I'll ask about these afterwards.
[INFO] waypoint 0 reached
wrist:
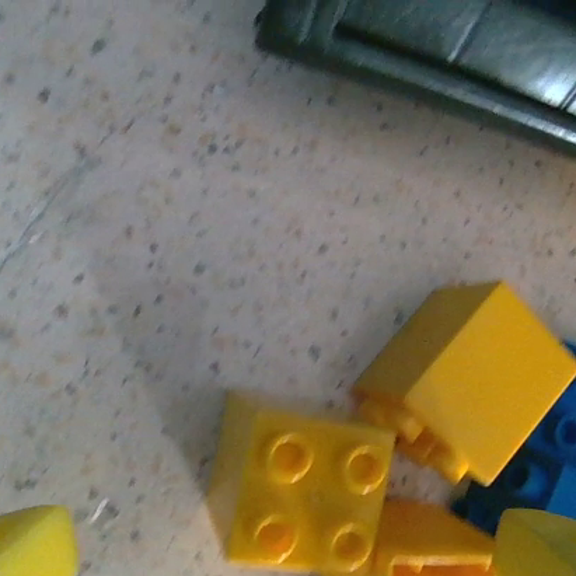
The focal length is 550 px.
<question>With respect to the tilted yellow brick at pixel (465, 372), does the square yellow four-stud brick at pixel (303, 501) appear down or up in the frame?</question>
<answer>down</answer>
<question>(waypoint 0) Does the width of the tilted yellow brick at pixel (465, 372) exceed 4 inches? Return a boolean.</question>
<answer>false</answer>
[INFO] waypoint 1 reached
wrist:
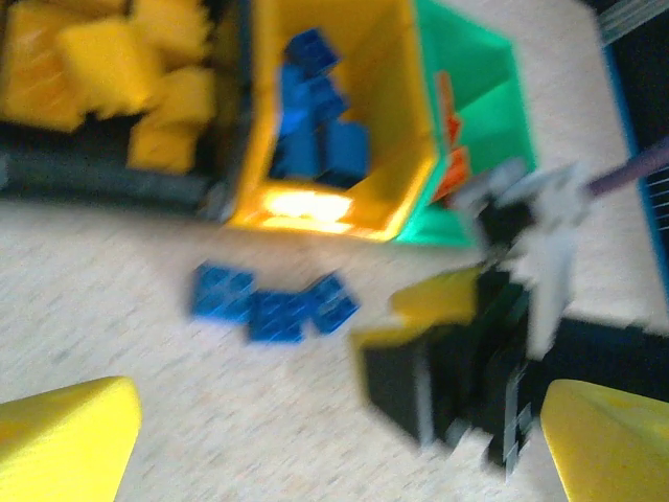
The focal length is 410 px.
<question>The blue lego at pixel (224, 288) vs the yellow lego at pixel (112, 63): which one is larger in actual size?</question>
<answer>the yellow lego</answer>
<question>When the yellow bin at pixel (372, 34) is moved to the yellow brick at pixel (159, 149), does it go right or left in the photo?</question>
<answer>left</answer>
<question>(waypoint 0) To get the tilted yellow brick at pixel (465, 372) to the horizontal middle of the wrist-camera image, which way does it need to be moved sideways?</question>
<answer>left</answer>
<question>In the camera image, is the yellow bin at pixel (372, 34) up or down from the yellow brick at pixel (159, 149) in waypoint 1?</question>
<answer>up</answer>
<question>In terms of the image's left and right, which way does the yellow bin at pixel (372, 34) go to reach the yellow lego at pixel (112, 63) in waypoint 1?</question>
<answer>left</answer>
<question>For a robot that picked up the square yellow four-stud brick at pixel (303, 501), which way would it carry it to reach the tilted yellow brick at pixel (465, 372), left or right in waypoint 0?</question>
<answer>right</answer>
